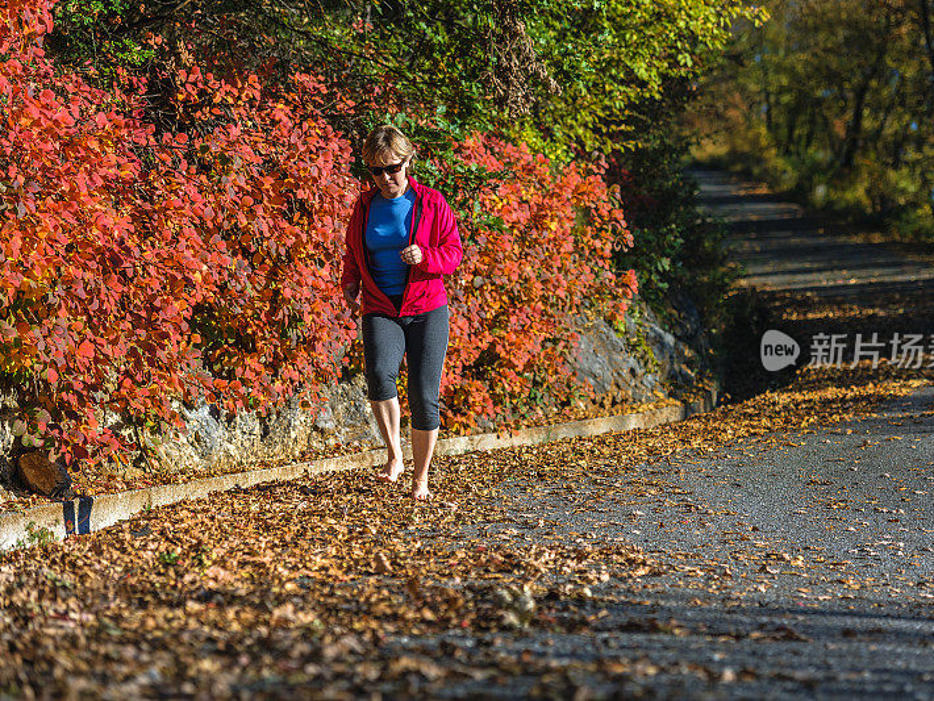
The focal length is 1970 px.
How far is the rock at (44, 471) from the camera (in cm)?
1022.7
